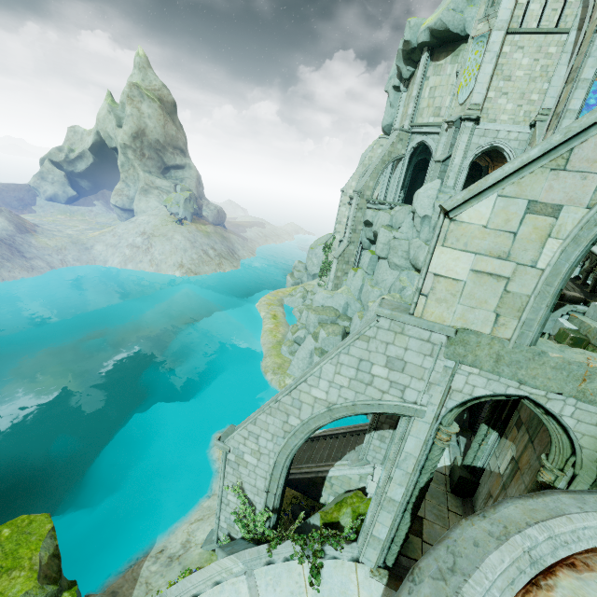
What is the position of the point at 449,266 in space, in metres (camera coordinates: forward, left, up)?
(5.88, -2.97, 0.63)

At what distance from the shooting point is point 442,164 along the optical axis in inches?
864

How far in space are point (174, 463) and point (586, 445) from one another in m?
17.8

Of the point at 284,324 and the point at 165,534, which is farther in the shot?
the point at 284,324

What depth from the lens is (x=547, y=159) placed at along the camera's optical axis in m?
4.89

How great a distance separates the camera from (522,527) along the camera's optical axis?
2002mm

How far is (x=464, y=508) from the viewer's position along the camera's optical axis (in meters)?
10.8

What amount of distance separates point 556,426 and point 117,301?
42786 mm

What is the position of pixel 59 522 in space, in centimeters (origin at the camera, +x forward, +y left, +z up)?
(1388, 1113, -1043)

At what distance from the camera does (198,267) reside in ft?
155

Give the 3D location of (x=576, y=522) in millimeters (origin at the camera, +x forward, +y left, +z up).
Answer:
(2090, -1949, -1571)

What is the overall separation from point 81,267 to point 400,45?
46.5 meters

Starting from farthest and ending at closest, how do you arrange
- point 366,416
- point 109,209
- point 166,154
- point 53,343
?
point 109,209 → point 166,154 → point 53,343 → point 366,416

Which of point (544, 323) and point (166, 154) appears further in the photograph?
point (166, 154)

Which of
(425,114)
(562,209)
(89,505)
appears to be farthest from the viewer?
(425,114)

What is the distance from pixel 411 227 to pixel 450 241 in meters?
19.5

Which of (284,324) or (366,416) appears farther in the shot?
(284,324)

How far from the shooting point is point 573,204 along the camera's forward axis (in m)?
4.94

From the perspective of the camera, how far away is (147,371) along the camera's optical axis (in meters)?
28.6

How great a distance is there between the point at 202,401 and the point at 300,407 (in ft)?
51.6

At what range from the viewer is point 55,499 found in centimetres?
1814

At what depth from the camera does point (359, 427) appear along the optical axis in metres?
15.2

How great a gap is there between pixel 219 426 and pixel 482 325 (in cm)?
1780
